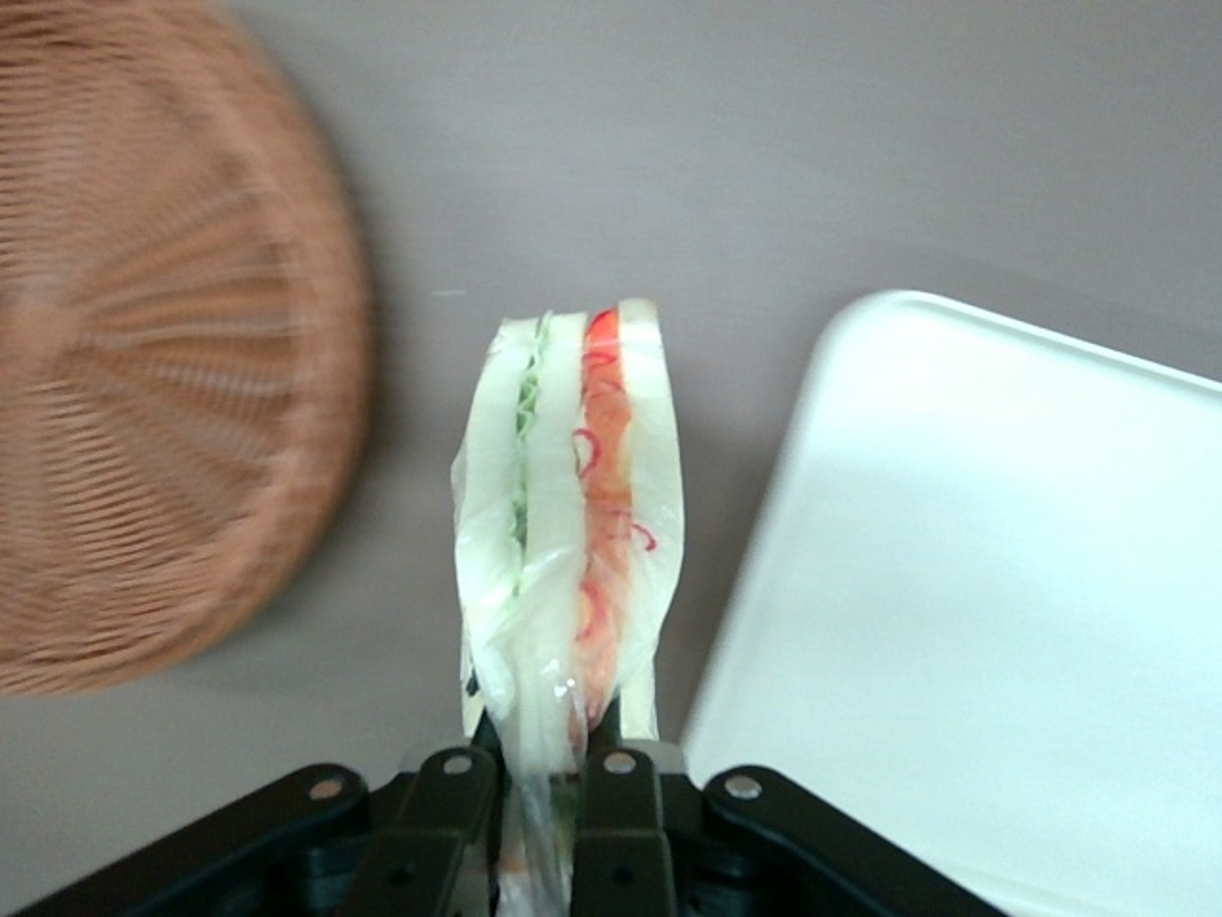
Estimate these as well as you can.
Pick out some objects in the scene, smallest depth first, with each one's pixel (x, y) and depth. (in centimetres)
- brown wicker basket: [184, 329], 30.3 cm
- white tray: [976, 608], 32.4 cm

